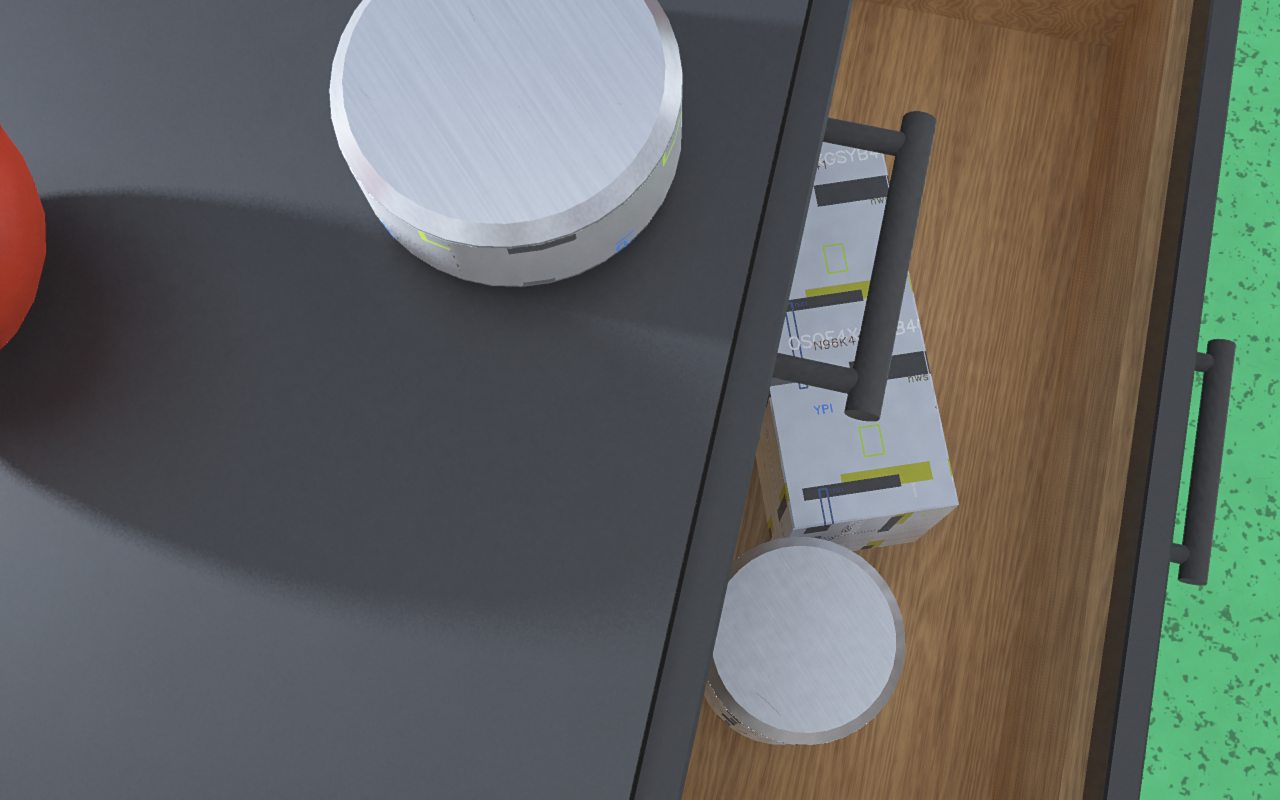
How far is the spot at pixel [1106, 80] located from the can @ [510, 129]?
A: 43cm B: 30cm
A
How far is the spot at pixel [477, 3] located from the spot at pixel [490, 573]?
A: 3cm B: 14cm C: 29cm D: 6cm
B
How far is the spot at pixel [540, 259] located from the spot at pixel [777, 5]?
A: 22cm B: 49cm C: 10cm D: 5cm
C
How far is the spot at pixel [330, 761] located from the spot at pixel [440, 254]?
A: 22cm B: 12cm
B
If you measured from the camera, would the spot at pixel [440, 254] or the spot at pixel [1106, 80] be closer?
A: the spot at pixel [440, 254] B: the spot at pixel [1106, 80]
A
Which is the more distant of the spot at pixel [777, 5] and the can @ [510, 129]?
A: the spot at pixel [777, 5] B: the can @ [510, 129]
A
